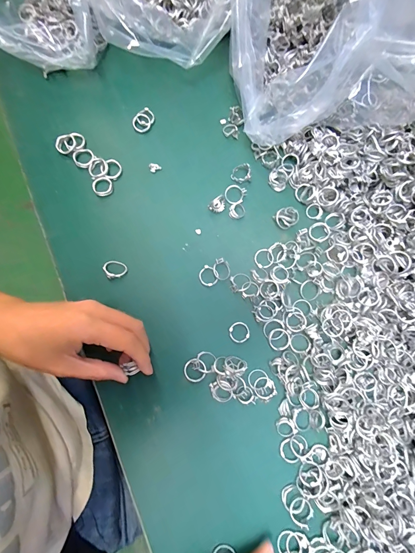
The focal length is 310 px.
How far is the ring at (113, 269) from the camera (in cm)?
32.5
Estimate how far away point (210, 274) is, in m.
0.325
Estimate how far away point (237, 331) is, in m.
0.311
